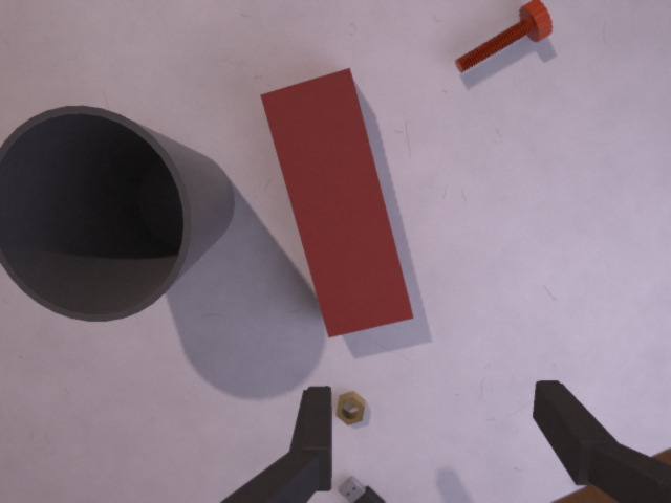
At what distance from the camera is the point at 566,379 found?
0.935 feet

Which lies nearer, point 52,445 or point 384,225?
point 384,225

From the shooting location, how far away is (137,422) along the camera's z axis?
31.4 cm

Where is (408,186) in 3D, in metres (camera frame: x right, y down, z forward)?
(0.041, -0.036, 0.275)

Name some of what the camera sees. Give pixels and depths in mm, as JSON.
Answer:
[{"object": "nut", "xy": [349, 415], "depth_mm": 296}, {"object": "cup", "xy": [104, 212], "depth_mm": 257}, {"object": "bolt", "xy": [527, 26], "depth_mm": 244}, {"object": "block", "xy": [338, 202], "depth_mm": 251}, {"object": "plug", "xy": [359, 491], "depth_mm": 301}]

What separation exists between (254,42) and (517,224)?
6.92 inches

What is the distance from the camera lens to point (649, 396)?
0.926 feet

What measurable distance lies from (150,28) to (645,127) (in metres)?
0.272

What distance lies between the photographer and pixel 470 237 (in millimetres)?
276

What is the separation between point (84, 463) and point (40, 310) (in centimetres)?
10.5

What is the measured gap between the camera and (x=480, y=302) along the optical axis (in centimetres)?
28.2

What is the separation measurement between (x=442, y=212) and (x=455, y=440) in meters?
0.138

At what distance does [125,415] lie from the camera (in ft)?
1.031

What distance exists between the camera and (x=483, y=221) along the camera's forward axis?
0.274 meters

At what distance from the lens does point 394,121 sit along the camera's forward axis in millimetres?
270

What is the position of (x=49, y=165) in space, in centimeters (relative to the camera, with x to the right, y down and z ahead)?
(-12.3, -3.7, 21.3)

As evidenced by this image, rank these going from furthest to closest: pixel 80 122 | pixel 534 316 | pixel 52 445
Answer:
pixel 52 445 > pixel 534 316 > pixel 80 122
